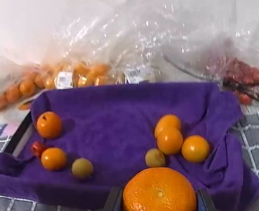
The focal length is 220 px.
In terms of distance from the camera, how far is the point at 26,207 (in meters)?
0.246

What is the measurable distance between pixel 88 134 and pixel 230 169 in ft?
0.700

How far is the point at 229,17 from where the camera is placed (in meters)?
0.412

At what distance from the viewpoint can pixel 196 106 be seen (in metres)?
0.328

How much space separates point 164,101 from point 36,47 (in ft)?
1.257

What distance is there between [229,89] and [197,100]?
6.8 centimetres

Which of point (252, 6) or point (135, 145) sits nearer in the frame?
point (135, 145)

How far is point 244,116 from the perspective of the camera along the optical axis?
11.87 inches

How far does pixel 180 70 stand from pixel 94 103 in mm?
162

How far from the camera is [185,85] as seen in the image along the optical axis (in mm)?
344

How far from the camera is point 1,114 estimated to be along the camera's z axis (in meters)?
0.450

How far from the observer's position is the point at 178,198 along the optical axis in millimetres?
96

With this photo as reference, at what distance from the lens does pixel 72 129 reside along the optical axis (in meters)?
0.350

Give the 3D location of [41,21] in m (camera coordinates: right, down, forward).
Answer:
(-0.223, -0.215, 0.483)

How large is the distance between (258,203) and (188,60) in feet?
0.798

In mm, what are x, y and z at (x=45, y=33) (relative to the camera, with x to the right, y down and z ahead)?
(-215, -185, 502)

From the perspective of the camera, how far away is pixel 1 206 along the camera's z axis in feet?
0.819

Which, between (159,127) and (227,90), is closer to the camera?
(159,127)

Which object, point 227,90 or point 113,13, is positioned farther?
point 113,13

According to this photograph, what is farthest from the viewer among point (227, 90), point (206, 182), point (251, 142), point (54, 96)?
point (54, 96)

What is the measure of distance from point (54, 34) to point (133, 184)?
407 millimetres

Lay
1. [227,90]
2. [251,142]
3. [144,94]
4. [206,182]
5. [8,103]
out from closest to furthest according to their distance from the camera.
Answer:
[206,182] < [251,142] < [227,90] < [144,94] < [8,103]

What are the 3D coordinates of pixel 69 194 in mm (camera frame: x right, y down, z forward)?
(-70, 96, 222)
